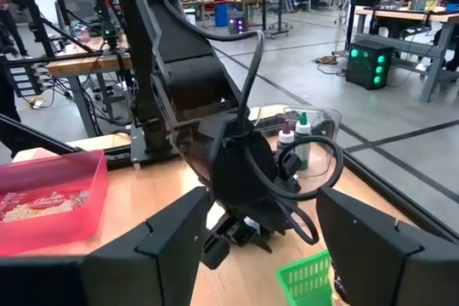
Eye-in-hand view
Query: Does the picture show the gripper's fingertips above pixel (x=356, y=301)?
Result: Yes.
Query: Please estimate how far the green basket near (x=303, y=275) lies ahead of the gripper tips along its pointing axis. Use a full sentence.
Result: The along-axis distance from the fingertips to the green basket works out to 16.1cm.
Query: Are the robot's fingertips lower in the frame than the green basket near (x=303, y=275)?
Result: No.
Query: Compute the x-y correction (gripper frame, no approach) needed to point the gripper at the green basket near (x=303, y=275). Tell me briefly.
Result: Shift 6.7cm right and 20.1cm down.
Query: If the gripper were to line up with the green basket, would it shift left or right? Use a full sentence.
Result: To center on the green basket, the arm must translate right.
